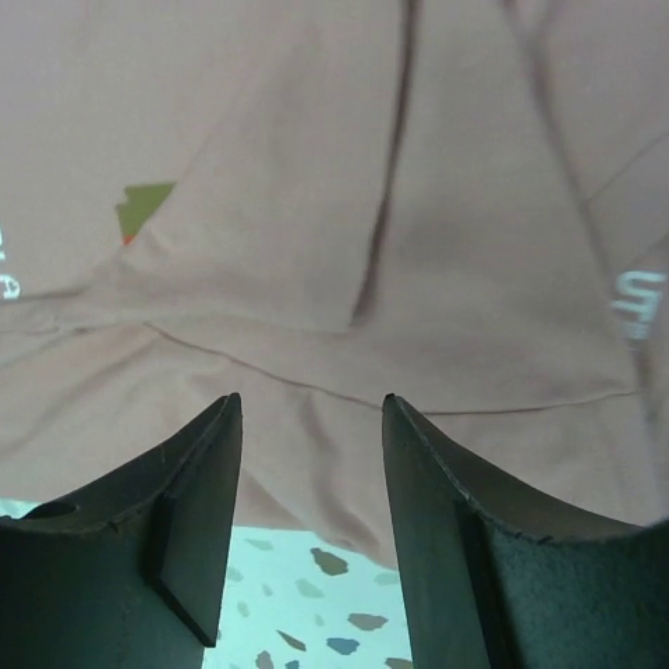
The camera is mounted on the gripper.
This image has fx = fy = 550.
For alignment with the cloth at pixel <410, 209>, the direction of travel is right.
Depth-wise, along the approach, the cloth at pixel <410, 209> lies in front of the fingers by 7.5 centimeters.
